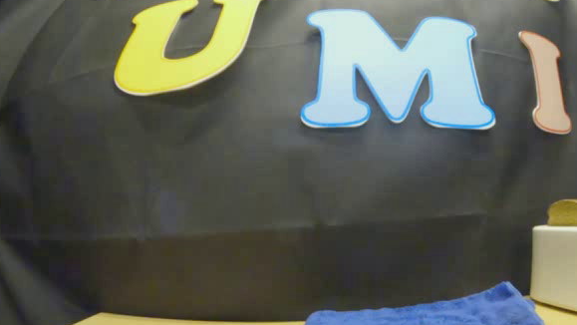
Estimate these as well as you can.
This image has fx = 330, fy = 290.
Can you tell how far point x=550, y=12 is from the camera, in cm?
Roughly 63.5 cm
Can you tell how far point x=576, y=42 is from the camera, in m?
Roughly 0.602 m
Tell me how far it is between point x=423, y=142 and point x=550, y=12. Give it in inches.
Roughly 27.8 in
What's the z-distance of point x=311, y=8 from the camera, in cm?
Roughly 66.4 cm
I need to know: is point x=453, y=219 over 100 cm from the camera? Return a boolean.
False
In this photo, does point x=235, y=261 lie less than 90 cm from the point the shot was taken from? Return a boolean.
True
